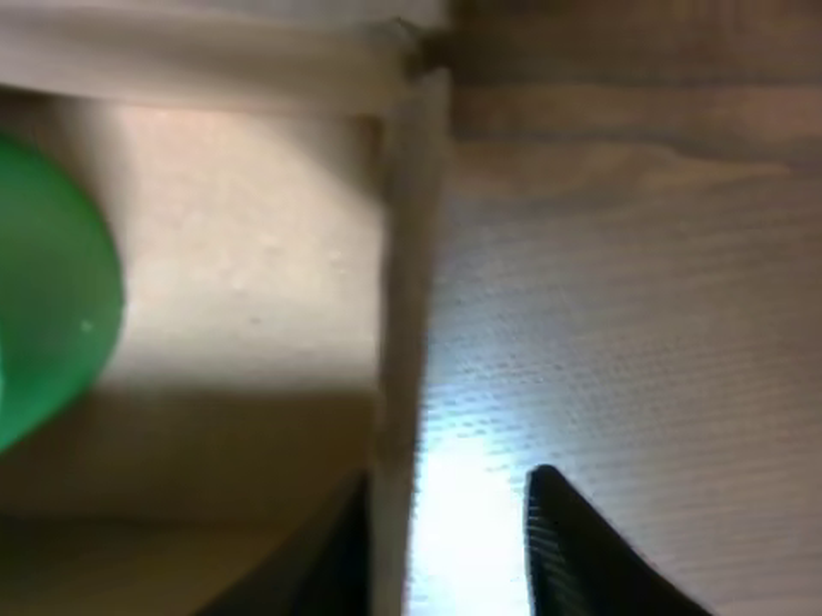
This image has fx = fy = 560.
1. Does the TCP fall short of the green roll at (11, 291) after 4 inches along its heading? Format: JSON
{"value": false}
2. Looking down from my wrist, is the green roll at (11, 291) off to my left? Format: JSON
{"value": true}
